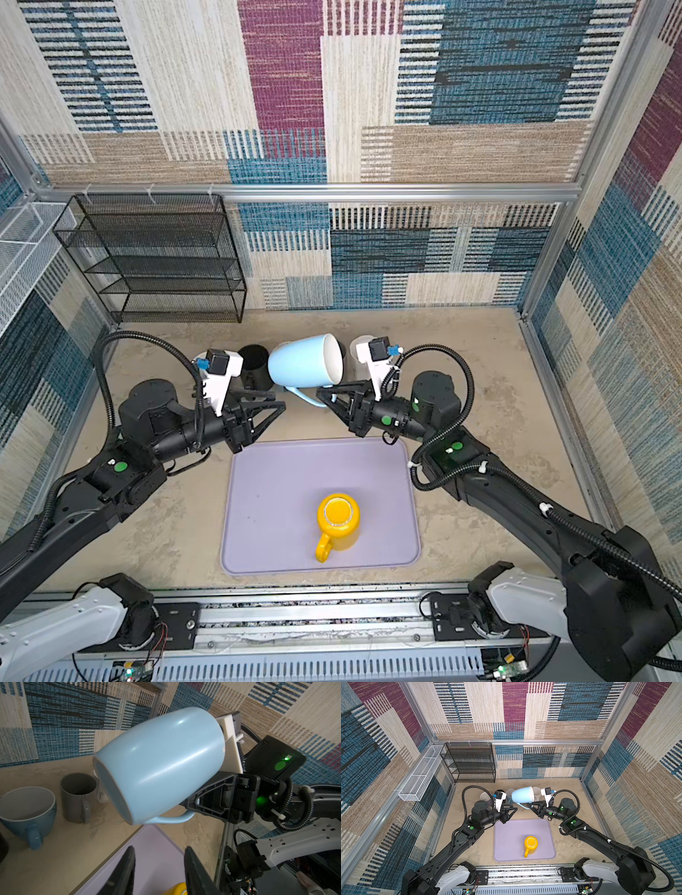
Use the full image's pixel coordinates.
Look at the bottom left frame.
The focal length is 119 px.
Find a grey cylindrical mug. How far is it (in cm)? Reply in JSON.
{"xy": [78, 795], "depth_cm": 28.5}
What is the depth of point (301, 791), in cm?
24.0
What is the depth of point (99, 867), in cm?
30.2
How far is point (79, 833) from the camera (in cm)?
33.3
